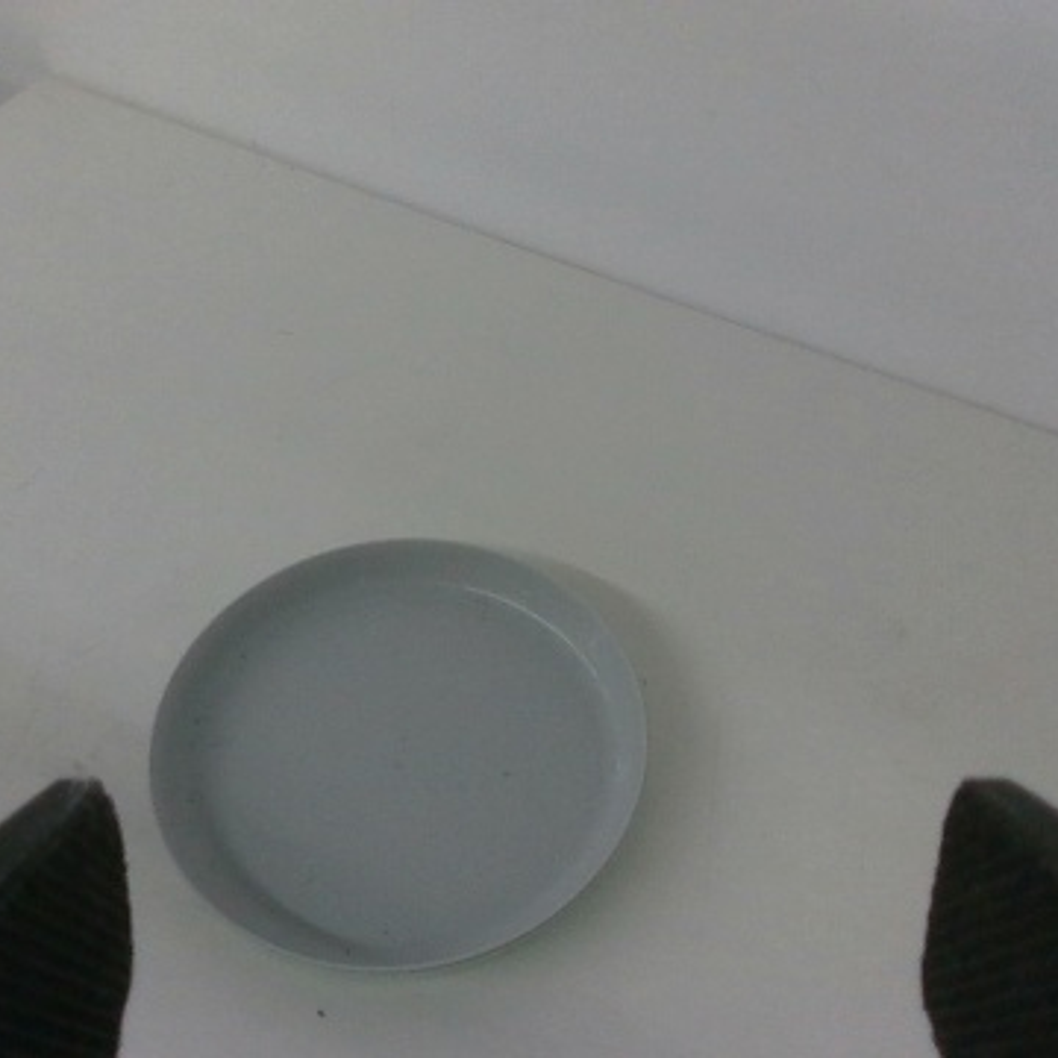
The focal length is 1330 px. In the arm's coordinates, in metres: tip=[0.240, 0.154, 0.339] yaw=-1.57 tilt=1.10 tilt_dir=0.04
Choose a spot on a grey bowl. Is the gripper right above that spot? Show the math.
Grey bowl: pixel (404, 747)
Where the gripper would land: below the picture
Offset right in the picture: about -0.052 m
Offset up in the picture: about 0.230 m
Picture right, in the arm's axes = (cos(yaw), sin(yaw)) = (cos(-1.57), sin(-1.57)) = (0.001, -1.000)
Picture up, in the arm's axes = (-sin(yaw), cos(yaw)) = (1.000, 0.001)
Move = offset right * picture right + offset up * picture up = -0.052 * (0.001, -1.000) + 0.230 * (1.000, 0.001) = (0.230, 0.052) m
New position = tip + move = (0.240, 0.154) + (0.230, 0.052) = (0.470, 0.206) m
Distance to move = sqrt(0.230^2 + 0.052^2) = 0.236 m
Lined up (within 0.02 m)? 0.236 >= 0.02, so no
